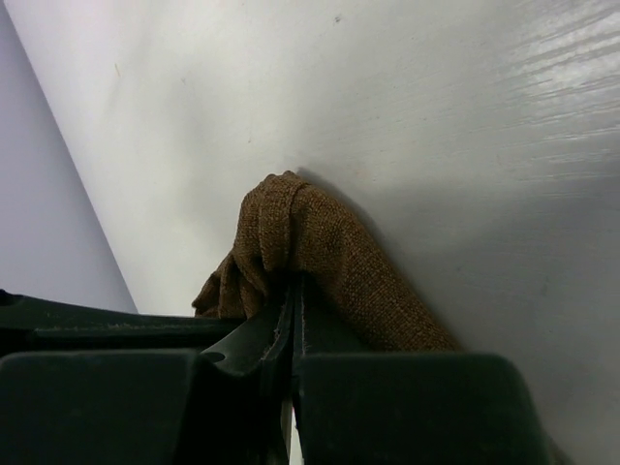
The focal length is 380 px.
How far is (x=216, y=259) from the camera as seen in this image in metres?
0.232

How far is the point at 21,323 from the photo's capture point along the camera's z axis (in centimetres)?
11.2

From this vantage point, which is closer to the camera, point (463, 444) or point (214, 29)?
point (463, 444)

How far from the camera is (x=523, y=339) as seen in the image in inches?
3.54

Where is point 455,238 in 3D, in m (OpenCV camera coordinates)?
(0.036, 0.001, 0.095)

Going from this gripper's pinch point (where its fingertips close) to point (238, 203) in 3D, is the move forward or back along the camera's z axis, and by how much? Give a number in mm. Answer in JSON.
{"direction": "forward", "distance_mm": 34}

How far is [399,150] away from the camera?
0.100m

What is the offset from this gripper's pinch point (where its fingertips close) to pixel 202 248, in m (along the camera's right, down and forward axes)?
(-0.064, -0.011, 0.095)

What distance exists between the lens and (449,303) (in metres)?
0.104

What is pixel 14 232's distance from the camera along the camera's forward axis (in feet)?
1.832

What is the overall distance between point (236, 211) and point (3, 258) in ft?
1.818

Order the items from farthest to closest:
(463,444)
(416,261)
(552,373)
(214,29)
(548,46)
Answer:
(214,29), (416,261), (552,373), (548,46), (463,444)

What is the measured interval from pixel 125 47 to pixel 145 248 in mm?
202

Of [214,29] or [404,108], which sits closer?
[404,108]

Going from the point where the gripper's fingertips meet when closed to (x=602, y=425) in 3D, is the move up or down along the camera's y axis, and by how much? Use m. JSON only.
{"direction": "down", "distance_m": 0.022}

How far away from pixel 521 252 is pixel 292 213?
0.067 metres

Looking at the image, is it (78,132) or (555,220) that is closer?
(555,220)

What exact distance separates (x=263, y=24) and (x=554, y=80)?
9.2 cm

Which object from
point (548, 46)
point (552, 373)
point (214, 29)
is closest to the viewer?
point (548, 46)

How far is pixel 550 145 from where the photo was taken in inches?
2.83

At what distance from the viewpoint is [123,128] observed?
0.961 ft

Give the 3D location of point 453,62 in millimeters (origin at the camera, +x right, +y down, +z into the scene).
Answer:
(30, -37, 81)

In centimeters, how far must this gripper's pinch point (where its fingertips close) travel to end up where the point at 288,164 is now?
4.6

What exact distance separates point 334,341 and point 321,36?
8.3 centimetres

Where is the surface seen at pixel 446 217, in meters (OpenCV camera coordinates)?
(0.034, -0.004, 0.096)

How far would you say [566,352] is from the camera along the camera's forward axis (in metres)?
0.083
